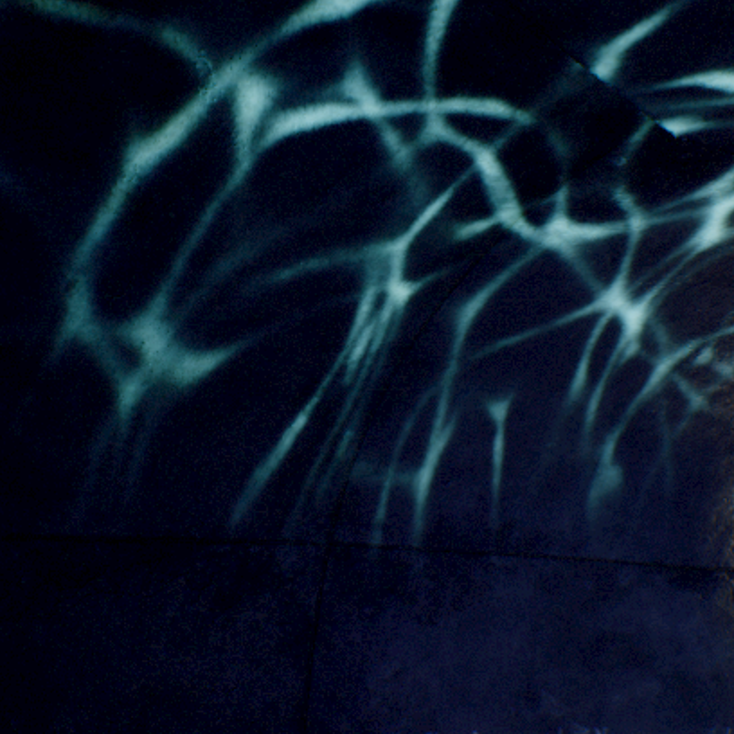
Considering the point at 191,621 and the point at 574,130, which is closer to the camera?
the point at 574,130

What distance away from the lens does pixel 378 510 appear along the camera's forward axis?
3080mm

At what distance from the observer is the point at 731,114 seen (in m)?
1.89

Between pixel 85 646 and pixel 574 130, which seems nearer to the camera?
pixel 574 130

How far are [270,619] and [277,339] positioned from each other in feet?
4.39

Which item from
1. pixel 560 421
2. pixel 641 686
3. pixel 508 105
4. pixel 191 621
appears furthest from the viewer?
pixel 641 686

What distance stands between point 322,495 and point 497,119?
73.6 inches

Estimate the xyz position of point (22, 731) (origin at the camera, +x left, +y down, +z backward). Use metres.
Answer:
(1.24, 1.29, -2.11)

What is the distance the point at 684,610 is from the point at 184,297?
11.5ft

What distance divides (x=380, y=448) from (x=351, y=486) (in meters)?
0.24

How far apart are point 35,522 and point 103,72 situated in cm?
161

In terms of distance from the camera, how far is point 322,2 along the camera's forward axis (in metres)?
1.43

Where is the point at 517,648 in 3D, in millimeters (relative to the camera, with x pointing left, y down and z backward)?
(-774, 1484, -3485)

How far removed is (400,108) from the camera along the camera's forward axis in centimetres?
180

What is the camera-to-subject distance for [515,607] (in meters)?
3.49

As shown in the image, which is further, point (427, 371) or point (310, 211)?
point (427, 371)

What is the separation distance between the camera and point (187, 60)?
1.46 metres

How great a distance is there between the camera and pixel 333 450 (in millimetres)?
2854

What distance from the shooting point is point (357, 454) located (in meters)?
2.95

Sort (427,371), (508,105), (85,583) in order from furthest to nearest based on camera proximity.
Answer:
(427,371), (85,583), (508,105)

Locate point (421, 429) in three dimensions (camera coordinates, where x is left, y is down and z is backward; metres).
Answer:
(-0.26, 0.29, -3.04)

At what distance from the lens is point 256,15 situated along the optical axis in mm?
1414

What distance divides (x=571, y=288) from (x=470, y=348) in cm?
54
